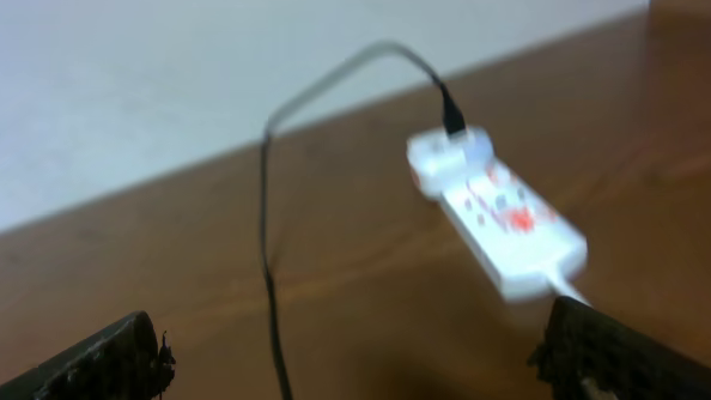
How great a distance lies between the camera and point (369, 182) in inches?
16.66

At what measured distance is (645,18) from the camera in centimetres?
56.4

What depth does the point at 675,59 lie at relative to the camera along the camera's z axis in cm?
45.4

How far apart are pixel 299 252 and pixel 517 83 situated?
366 mm

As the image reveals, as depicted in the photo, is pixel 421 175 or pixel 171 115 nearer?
pixel 421 175

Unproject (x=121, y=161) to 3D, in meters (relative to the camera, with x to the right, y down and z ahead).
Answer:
(-0.362, -0.060, 0.585)

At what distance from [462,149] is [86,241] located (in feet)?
1.581

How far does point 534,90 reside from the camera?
48.6 cm

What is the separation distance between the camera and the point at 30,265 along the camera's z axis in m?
0.485

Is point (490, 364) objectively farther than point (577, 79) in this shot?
No

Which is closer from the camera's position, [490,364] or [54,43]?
[490,364]

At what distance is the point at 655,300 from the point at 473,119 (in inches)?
11.07

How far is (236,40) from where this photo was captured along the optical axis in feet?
1.714

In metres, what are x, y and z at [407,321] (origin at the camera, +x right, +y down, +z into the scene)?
(0.036, 0.085, 0.273)

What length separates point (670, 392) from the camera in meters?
0.062

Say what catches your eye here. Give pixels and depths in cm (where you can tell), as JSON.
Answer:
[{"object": "cable", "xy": [263, 224]}, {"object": "socket", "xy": [494, 212], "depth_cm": 29.9}]

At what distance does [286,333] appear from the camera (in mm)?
292

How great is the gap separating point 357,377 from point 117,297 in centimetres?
27.4
